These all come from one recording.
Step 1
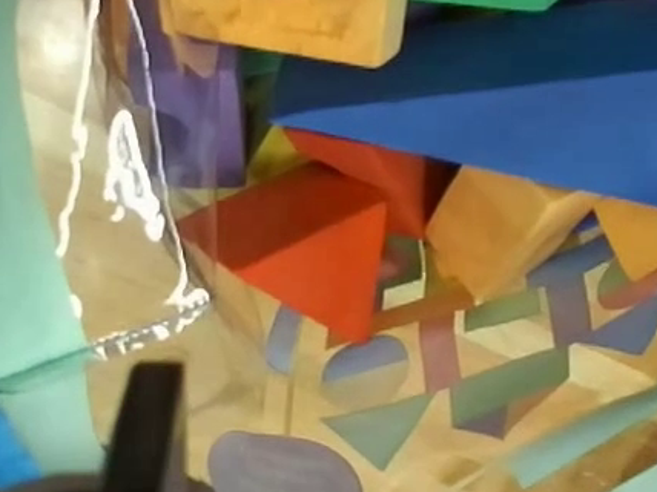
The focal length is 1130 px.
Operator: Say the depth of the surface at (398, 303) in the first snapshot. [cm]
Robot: approx. 46.2 centimeters
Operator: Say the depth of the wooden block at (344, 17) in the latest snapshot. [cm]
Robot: approx. 34.4 centimeters
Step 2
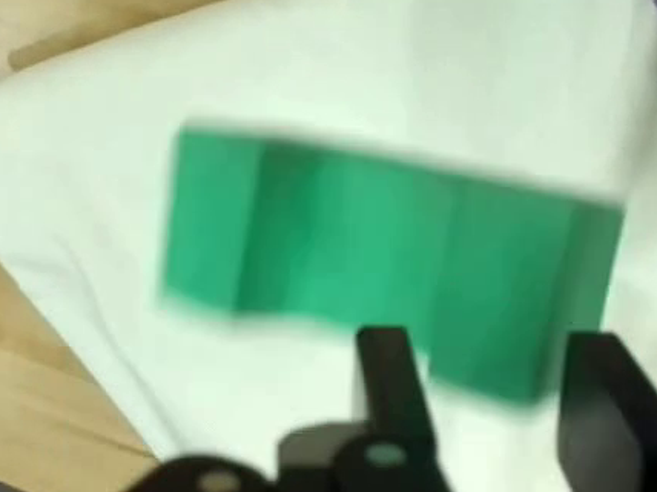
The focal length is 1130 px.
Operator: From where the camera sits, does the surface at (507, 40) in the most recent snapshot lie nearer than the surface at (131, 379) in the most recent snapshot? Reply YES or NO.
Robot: YES
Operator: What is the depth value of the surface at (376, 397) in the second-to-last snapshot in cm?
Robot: approx. 42.3 centimeters
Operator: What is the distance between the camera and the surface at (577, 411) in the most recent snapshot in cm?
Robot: approx. 16.4 centimeters
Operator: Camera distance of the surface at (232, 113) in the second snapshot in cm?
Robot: approx. 34.1 centimeters
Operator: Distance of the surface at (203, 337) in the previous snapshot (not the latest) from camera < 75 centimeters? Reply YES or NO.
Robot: YES
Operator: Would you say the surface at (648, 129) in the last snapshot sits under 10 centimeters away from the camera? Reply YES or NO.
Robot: NO
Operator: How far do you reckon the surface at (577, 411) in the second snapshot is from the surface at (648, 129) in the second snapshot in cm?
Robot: approx. 16.4 centimeters
